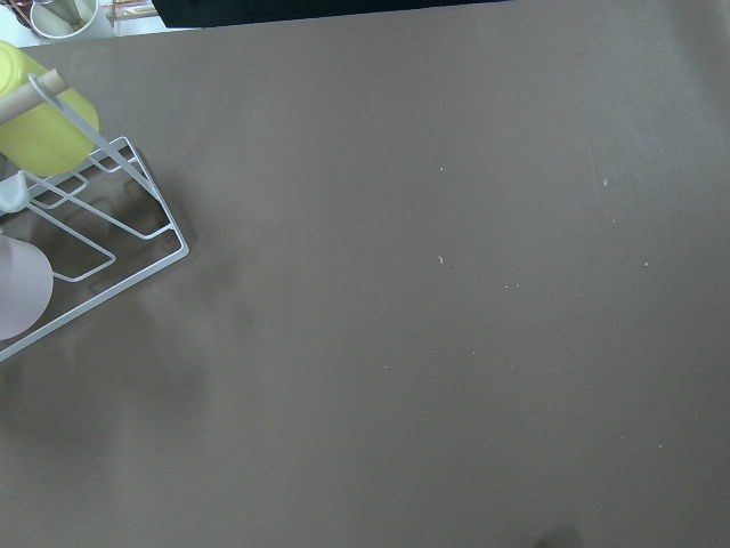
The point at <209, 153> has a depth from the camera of 506 millimeters.
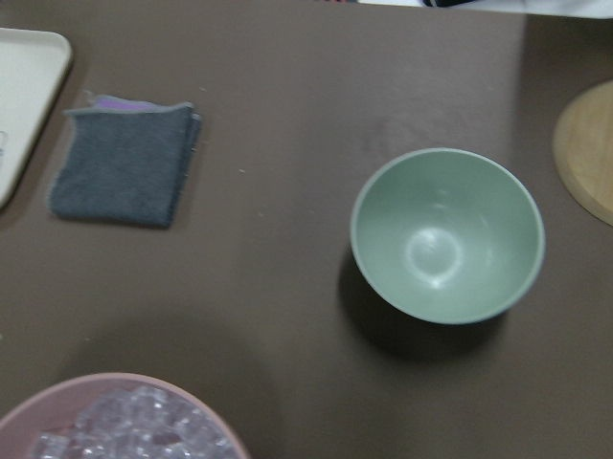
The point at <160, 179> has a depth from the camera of 410 millimeters.
